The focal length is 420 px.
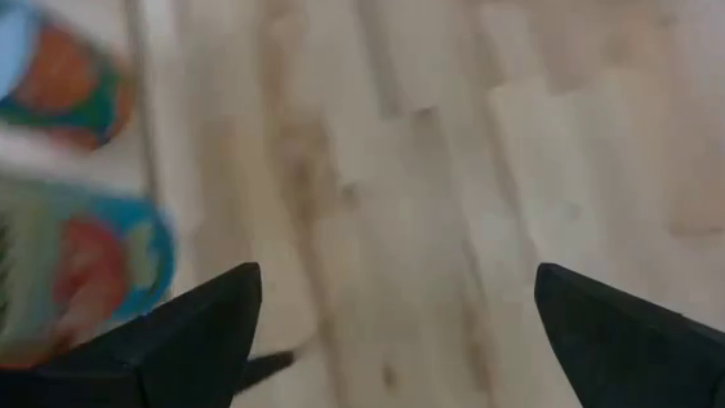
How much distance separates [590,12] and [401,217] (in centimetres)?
21.9

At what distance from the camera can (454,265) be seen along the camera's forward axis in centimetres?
31.9

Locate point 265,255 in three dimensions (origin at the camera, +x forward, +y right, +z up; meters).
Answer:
(0.356, -0.083, -0.044)

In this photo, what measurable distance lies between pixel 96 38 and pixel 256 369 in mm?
264

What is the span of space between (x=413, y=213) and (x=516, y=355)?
5.07 inches

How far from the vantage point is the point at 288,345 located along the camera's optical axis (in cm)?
34.0

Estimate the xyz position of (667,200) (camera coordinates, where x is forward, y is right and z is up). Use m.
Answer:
(0.294, 0.217, 0.002)

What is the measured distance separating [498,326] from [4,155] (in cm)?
33.9

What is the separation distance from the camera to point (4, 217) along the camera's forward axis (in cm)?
13.3

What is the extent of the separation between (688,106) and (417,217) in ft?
0.69

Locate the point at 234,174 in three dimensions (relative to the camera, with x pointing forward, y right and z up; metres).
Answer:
(0.375, -0.115, 0.026)

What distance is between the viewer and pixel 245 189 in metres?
0.37

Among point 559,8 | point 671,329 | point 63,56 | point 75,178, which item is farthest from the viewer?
point 559,8

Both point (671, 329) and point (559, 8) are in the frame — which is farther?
point (559, 8)

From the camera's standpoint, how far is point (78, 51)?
0.19 meters

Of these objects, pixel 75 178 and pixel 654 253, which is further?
pixel 654 253

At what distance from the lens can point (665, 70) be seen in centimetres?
30.7

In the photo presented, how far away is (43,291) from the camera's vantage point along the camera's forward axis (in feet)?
0.45

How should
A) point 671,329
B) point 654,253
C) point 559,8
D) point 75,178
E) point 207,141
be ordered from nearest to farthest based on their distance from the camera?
point 671,329
point 75,178
point 654,253
point 559,8
point 207,141

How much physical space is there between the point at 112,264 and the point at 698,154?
367mm

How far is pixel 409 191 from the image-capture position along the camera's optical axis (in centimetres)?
33.6

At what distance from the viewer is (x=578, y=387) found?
0.09 meters

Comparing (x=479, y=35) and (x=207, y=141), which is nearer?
(x=479, y=35)
